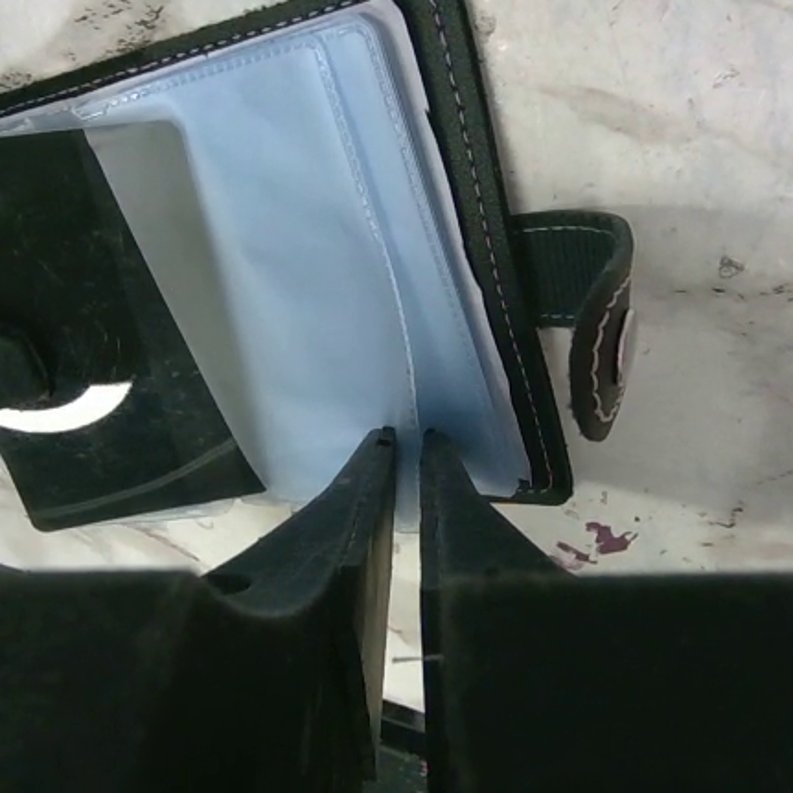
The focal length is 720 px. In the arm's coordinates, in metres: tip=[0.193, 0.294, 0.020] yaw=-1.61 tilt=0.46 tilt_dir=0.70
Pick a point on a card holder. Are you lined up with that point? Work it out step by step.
Card holder: pixel (540, 269)
Where the gripper would land: (414, 450)
Error right in the picture ≈ 0.023 m
Error up in the picture ≈ 0.042 m
Picture right, in the arm's axes = (cos(yaw), sin(yaw)) = (cos(-1.61), sin(-1.61)) = (-0.039, -0.999)
Picture up, in the arm's axes = (-sin(yaw), cos(yaw)) = (0.999, -0.039)
Move = error right · picture right + error up · picture up = 0.023 · (-0.039, -0.999) + 0.042 · (0.999, -0.039) = (0.041, -0.025) m
Goal = tip + move = (0.193, 0.294) + (0.041, -0.025) = (0.234, 0.269) m
Length of the move = √(0.041² + (-0.025)²) = 0.048 m
Lined up (within 0.02 m)? 0.048 ≥ 0.02, so no
